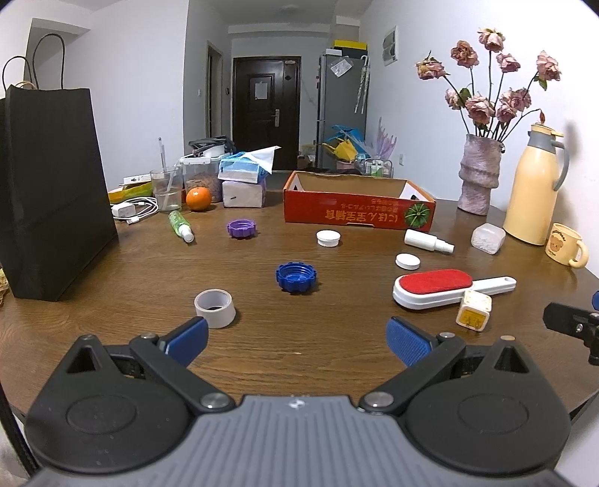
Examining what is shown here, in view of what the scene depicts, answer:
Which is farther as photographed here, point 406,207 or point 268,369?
point 406,207

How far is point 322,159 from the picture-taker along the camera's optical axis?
125.55 inches

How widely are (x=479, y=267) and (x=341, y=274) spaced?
0.27 metres

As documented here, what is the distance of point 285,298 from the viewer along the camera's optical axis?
0.36 metres

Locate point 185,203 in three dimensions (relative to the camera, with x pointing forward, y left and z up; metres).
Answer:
(0.704, 0.304, 0.125)

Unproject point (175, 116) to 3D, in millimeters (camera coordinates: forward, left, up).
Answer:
(2444, 1265, 1368)

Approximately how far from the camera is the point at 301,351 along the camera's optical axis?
0.901 ft

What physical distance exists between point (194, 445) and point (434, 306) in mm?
349

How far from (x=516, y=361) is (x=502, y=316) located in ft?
1.07

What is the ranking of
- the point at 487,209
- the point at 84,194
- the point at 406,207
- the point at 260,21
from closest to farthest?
the point at 84,194 < the point at 406,207 < the point at 487,209 < the point at 260,21

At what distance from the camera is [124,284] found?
0.36m

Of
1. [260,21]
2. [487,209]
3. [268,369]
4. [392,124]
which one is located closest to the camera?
[268,369]

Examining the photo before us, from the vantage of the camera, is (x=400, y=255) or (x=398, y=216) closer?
(x=400, y=255)

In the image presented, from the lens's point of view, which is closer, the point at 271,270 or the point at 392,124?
the point at 271,270

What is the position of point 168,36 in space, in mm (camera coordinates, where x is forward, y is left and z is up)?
(2027, 1343, 2205)

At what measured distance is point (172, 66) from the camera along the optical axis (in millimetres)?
2194

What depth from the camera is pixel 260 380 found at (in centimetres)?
23.7

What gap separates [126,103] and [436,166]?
2990 mm

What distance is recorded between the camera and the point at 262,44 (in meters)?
3.84

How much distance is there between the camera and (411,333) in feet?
0.37

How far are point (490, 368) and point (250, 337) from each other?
0.841 ft

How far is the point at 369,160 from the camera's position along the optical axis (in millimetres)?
2132

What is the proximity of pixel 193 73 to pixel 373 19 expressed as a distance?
6.992 feet
